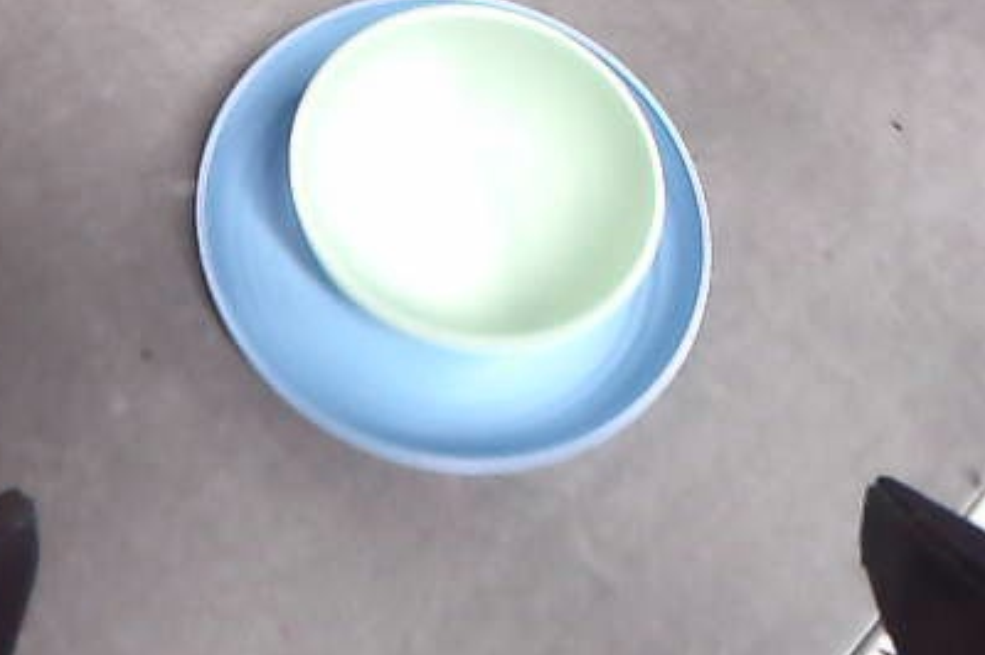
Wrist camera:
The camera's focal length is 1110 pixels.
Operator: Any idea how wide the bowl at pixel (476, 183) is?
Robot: 13.8 cm
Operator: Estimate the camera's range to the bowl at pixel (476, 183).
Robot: 45.9 cm
